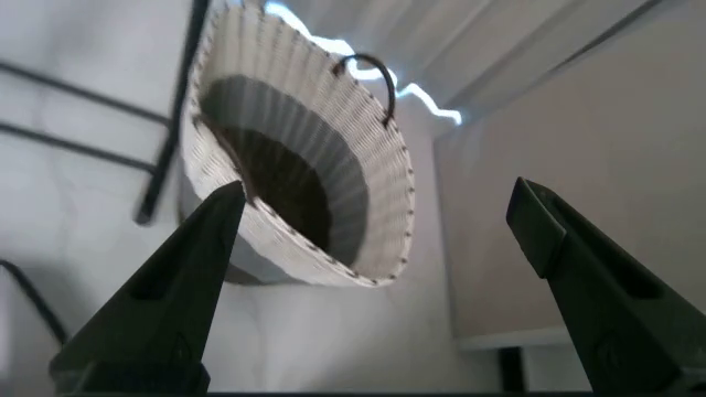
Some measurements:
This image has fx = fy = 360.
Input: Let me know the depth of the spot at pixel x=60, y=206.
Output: Approximately 74.4cm.
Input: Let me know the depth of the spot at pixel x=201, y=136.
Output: Approximately 49.0cm.
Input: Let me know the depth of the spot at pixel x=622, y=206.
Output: Approximately 93.0cm.
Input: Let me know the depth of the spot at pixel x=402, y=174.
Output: Approximately 67.9cm.
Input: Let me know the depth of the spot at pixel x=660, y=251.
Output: Approximately 84.3cm.
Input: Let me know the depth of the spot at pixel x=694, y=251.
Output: Approximately 79.9cm.
